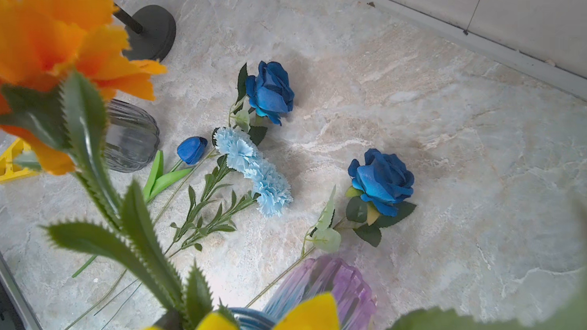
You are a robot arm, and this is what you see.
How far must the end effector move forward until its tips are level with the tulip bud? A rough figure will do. About 0.31 m
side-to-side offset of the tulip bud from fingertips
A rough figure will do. 0.18 m to the left
